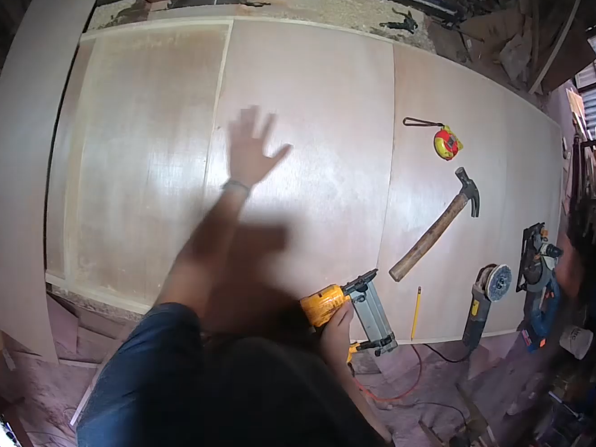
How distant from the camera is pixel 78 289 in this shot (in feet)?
1.967

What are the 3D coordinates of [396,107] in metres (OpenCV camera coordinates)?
(0.252, -0.278, 0.609)

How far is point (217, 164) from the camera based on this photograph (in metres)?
0.576

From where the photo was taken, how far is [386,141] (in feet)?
2.024

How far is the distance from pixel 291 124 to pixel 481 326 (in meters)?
0.773

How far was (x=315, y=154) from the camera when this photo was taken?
1.964 ft

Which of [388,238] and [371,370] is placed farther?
[371,370]

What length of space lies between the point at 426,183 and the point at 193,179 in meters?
0.574

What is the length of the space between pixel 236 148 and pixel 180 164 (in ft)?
0.509

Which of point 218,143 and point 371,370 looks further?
point 371,370

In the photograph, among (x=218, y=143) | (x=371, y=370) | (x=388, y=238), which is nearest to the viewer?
(x=218, y=143)

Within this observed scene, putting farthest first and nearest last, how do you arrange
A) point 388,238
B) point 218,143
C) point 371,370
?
point 371,370 → point 388,238 → point 218,143

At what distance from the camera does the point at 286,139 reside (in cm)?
58.6

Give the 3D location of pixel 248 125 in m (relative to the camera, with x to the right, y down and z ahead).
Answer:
(-0.103, -0.214, 0.571)

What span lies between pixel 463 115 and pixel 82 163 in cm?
105.8

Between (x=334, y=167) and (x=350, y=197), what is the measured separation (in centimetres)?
7.6

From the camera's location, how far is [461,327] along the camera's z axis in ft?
2.288

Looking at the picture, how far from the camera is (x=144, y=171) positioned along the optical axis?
0.604 metres

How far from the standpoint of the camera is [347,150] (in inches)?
23.96

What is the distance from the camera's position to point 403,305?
0.673 meters

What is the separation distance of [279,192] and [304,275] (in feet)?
0.649

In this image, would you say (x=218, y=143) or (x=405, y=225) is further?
(x=405, y=225)

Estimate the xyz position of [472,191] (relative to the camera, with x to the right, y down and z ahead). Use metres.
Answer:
(0.477, -0.078, 0.634)
